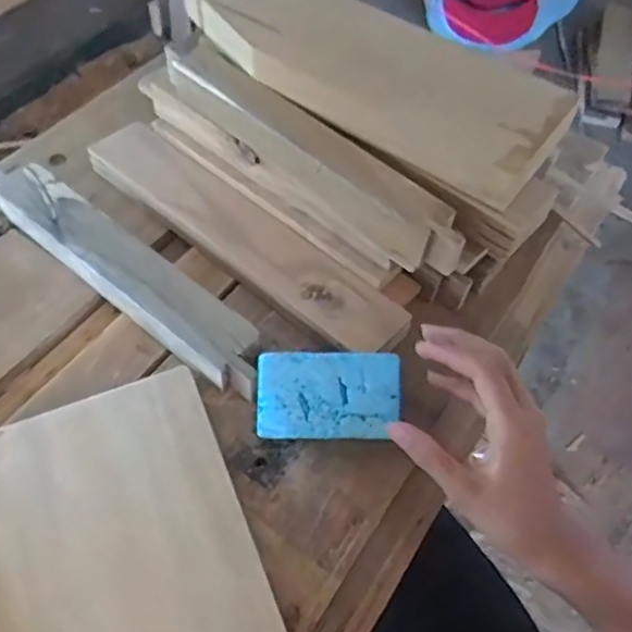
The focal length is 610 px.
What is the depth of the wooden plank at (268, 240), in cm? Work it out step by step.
Endpoints: (104, 140), (393, 347)
Real size ≈ 30.7 cm
Size in the image = √((393 - 104)² + (347 - 140)²) = 355 px
Distance from the camera = focal length × real size / size in the image = 610 × 30.7 / 355 = 52.8 cm
